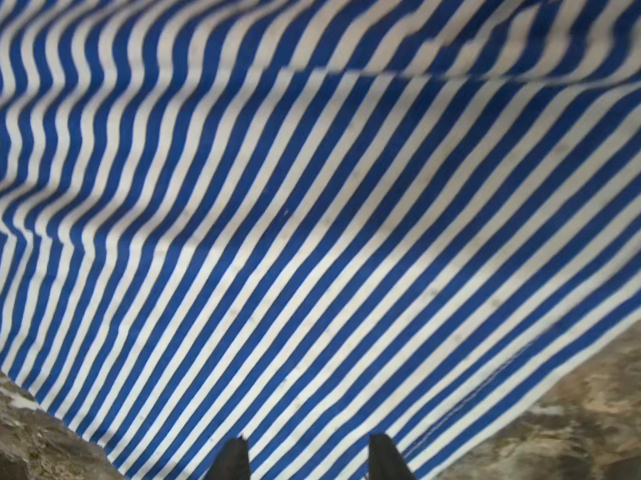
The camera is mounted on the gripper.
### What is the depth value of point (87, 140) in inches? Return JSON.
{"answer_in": 5.5}

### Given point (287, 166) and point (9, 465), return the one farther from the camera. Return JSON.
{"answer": "point (9, 465)"}

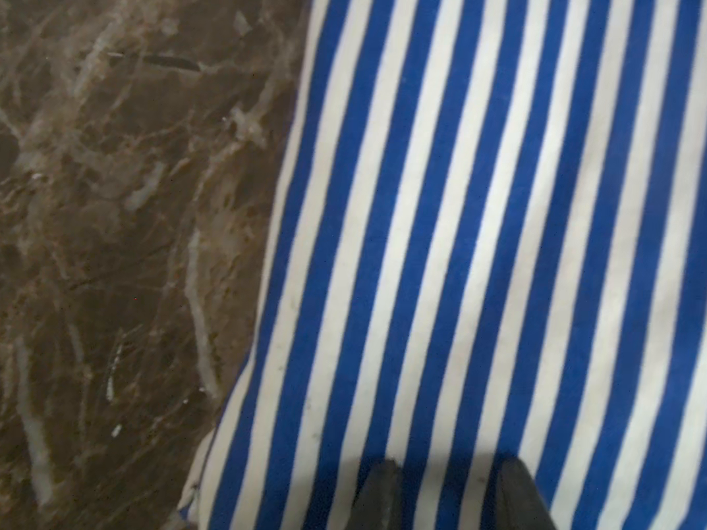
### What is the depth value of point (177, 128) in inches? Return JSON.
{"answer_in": 5.1}

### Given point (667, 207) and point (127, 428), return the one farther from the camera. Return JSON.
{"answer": "point (127, 428)"}

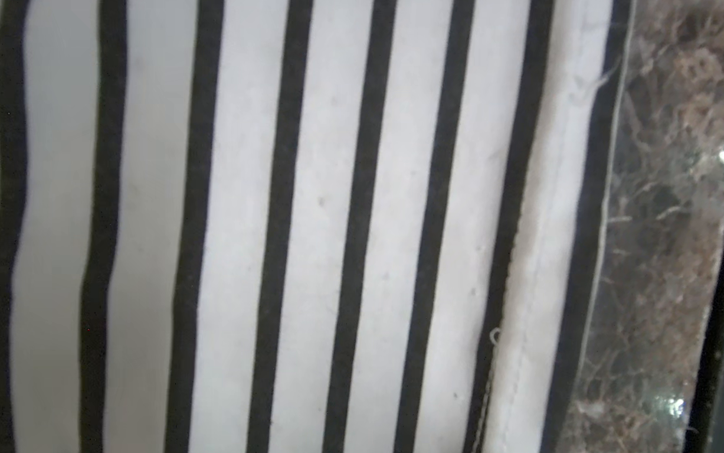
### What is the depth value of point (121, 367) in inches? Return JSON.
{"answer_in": 3.5}

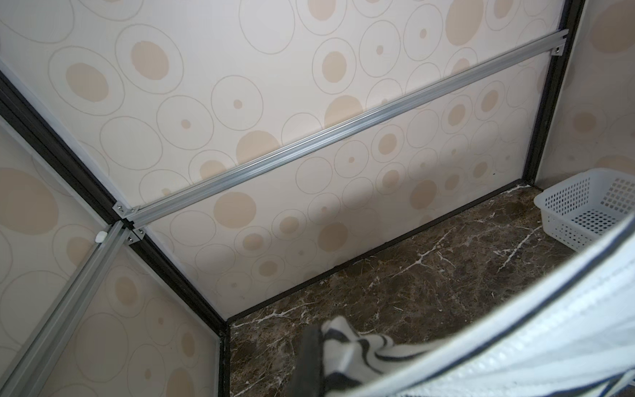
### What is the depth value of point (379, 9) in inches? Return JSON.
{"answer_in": 19.9}

